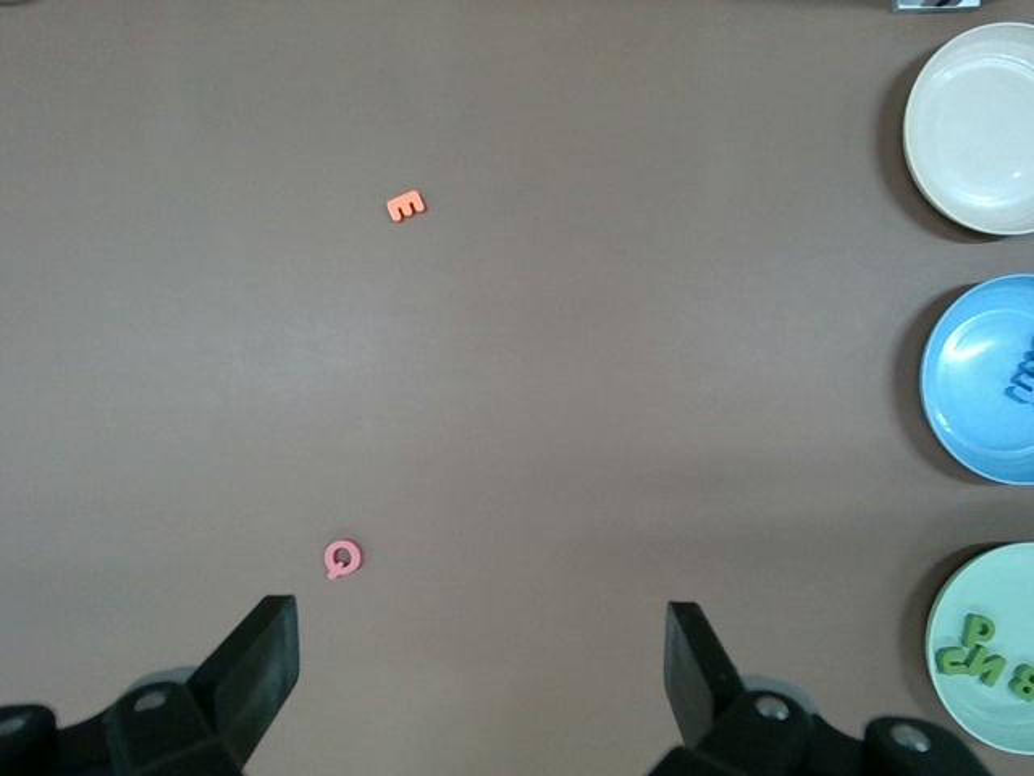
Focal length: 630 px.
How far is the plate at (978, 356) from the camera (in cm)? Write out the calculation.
True size: about 17.4 cm
Opposite edges: (976, 286), (976, 472)
Size in the image = 472 - 286 = 186 px
Distance = focal length * true size / size in the image = 630 * 17.4 / 186 = 58.9 cm
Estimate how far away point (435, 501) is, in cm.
58.7
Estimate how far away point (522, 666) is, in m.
0.588
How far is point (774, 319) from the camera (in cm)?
59.8
